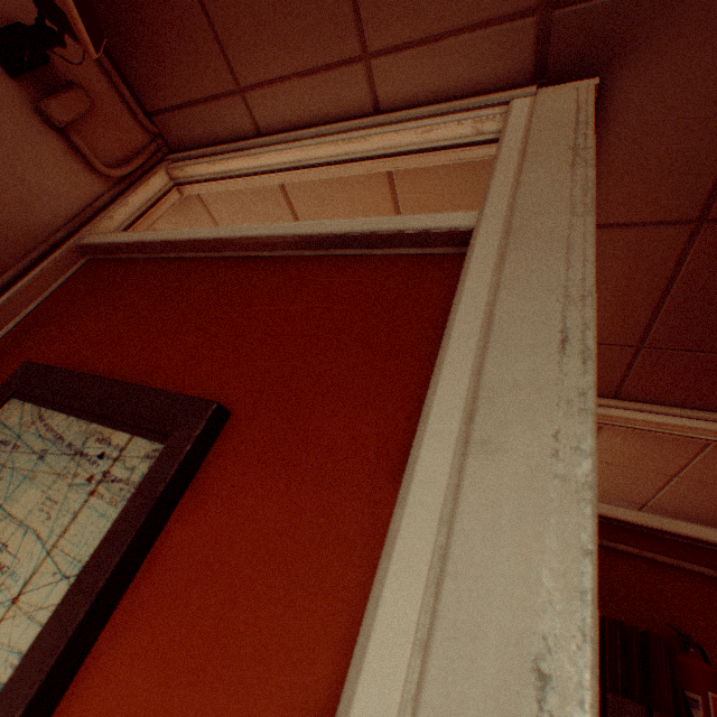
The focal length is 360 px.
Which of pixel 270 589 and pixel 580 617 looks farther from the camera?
pixel 270 589

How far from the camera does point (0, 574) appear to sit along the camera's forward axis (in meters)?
0.61

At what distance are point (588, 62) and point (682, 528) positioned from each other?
1.95 m

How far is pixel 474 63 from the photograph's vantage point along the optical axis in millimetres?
1094

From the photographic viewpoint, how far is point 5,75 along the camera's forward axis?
1229 millimetres

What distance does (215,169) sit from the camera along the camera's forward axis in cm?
161

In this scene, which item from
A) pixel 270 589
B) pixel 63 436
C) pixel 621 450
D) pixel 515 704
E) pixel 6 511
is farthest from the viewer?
pixel 621 450

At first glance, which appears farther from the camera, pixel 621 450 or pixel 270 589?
pixel 621 450

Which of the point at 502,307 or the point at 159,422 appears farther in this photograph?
the point at 159,422

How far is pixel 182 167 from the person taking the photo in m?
1.67

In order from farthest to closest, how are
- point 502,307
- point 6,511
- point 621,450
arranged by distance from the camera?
1. point 621,450
2. point 6,511
3. point 502,307

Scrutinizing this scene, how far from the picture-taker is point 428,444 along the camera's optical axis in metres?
0.50

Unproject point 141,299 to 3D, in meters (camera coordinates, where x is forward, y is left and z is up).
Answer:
(1.13, 0.68, 0.19)

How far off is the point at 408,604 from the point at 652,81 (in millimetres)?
1422

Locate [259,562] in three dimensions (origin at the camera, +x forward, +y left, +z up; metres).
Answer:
(0.53, 0.15, -0.30)

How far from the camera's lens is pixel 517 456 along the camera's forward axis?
0.45m

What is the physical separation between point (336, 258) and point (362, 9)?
2.60ft

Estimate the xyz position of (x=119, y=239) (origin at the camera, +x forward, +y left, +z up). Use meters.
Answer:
(1.33, 0.89, 0.44)

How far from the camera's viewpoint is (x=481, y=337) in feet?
1.91

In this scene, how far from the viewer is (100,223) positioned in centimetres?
148

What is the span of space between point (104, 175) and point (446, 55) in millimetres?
1404

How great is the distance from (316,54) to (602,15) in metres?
0.84

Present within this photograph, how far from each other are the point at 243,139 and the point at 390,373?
4.71ft
